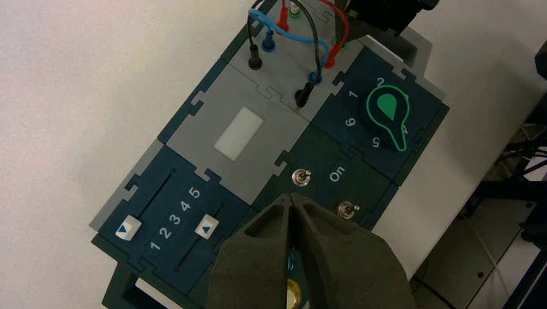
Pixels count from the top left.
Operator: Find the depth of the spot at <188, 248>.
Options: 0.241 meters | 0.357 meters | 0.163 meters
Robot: 0.241 meters
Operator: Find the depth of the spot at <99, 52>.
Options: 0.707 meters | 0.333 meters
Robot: 0.333 meters
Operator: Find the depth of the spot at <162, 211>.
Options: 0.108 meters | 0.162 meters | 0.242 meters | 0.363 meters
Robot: 0.242 meters
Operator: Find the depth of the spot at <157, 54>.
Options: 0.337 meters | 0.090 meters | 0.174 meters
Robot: 0.337 meters
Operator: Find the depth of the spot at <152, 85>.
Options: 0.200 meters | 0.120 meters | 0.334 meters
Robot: 0.334 meters
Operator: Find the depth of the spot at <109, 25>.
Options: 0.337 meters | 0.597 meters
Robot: 0.337 meters
